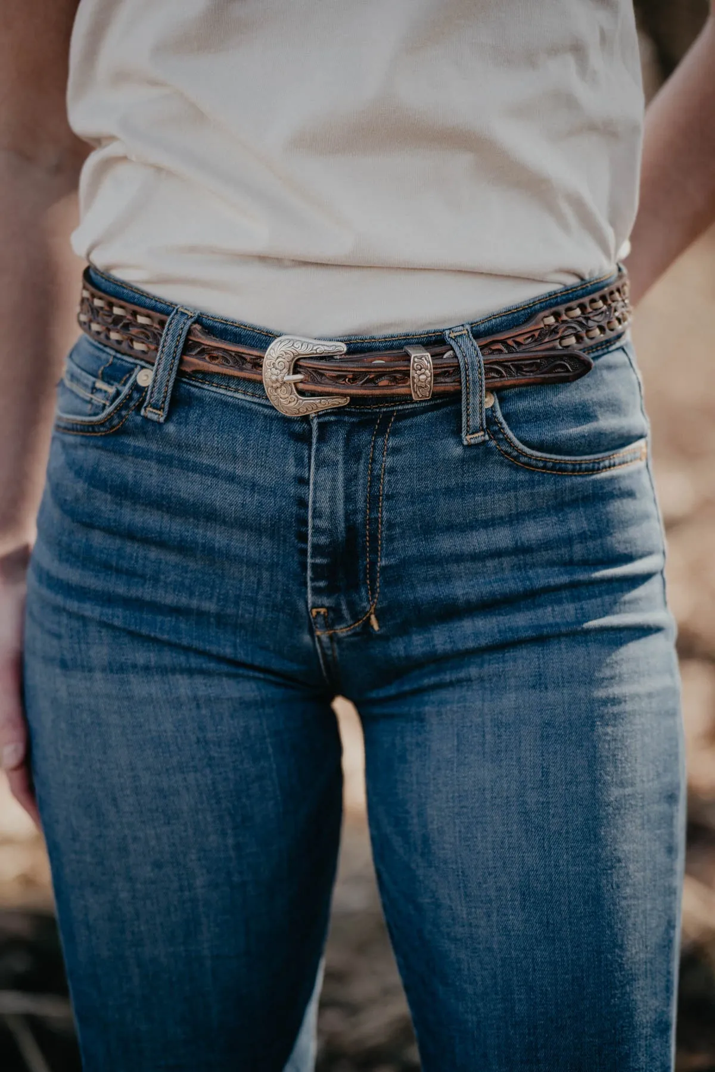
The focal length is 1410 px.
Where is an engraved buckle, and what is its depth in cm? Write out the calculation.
Location: (288, 379)
Edges: (292, 336), (300, 416)
Size in the image = sqrt((300 - 292)^2 + (416 - 336)^2) = 80 px
Physical size ≈ 4.4 cm
Distance from the camera = focal length * physical size / size in the image = 1410 * 4.4 / 80 = 77.6 cm
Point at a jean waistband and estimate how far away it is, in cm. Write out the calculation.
Location: (355, 342)
Edges: (93, 282), (616, 278)
Size in the image = sqrt((616 - 93)^2 + (282 - 278)^2) = 523 px
Physical size ≈ 29.1 cm
Distance from the camera = focal length * physical size / size in the image = 1410 * 29.1 / 523 = 78.5 cm
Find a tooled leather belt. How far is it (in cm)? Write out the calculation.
Location: (374, 369)
Edges: (83, 330), (627, 326)
Size in the image = sqrt((627 - 83)^2 + (330 - 326)^2) = 544 px
Physical size ≈ 29.9 cm
Distance from the camera = focal length * physical size / size in the image = 1410 * 29.9 / 544 = 77.5 cm
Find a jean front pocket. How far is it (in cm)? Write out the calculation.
Location: (576, 419)
Edges: (492, 441), (642, 402)
Size in the image = sqrt((642 - 492)^2 + (441 - 402)^2) = 155 px
Physical size ≈ 8.6 cm
Distance from the camera = focal length * physical size / size in the image = 1410 * 8.6 / 155 = 78.2 cm
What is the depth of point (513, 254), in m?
0.771
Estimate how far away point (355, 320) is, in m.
0.776
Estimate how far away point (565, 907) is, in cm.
77.5
